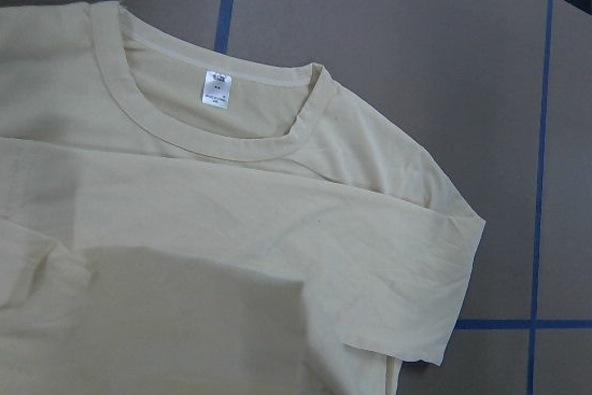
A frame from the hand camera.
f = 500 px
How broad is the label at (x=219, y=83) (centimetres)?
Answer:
2.0 cm.
